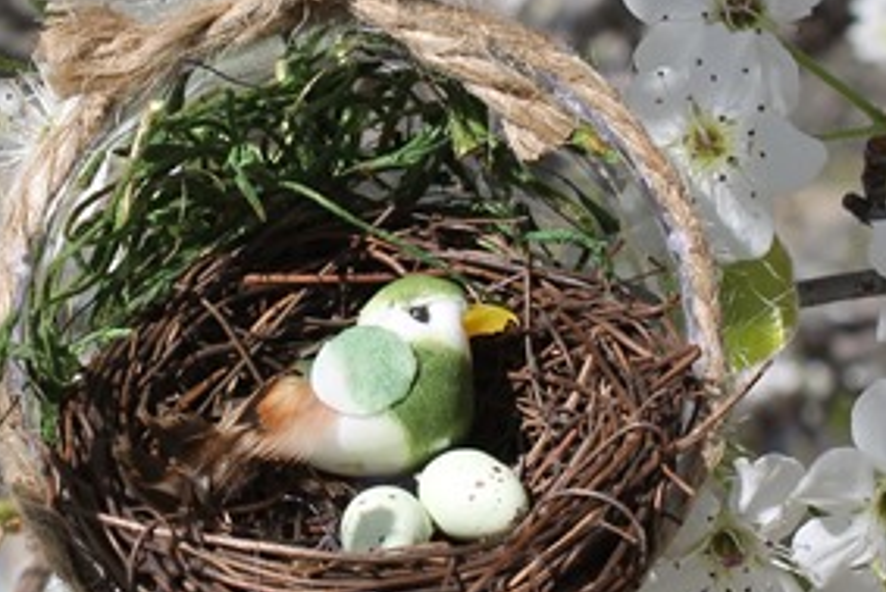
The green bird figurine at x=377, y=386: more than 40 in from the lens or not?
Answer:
no
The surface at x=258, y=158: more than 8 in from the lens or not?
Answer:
yes
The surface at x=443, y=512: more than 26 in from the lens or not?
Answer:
no
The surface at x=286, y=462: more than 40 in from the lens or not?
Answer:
no
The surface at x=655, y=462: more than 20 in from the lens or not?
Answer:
no
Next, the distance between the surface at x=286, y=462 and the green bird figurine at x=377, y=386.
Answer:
2.8 cm
